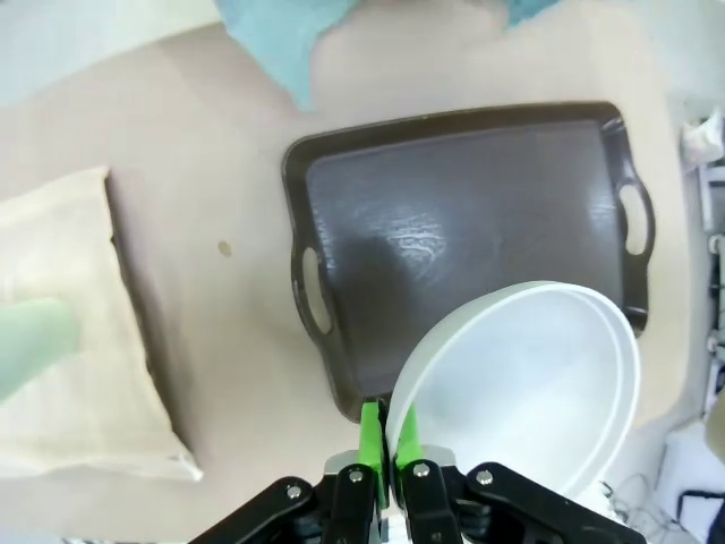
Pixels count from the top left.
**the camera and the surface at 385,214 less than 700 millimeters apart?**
yes

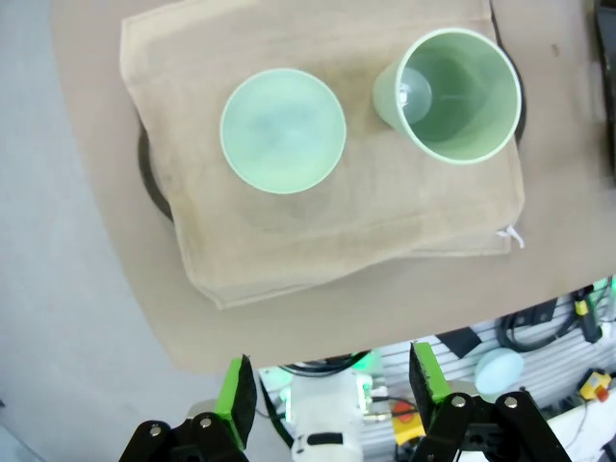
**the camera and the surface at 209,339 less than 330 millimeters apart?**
no

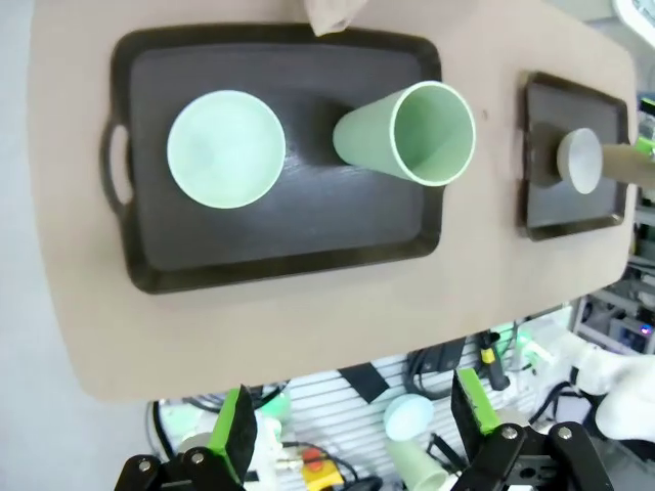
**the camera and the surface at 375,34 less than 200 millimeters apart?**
no

